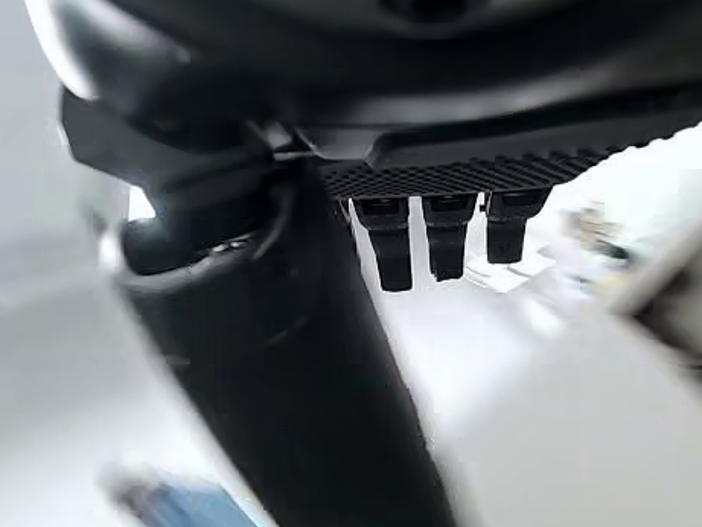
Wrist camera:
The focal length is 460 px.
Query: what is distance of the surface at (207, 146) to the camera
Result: 6.4 centimeters
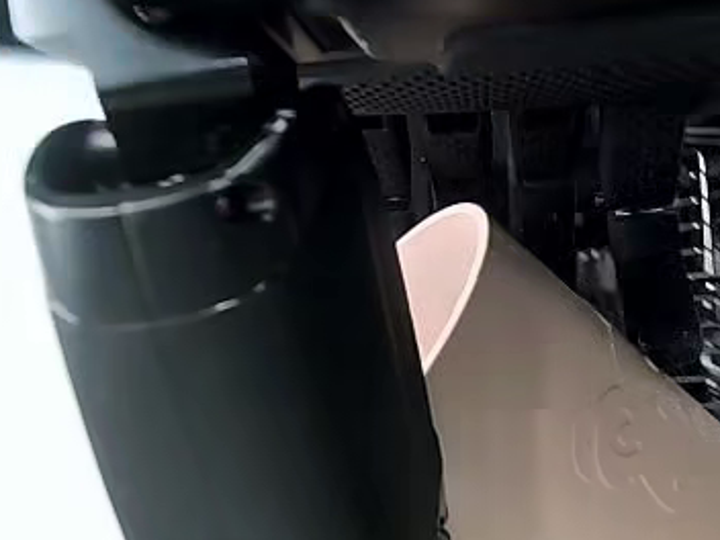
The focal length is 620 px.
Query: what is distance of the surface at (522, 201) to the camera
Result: 13.0 centimeters
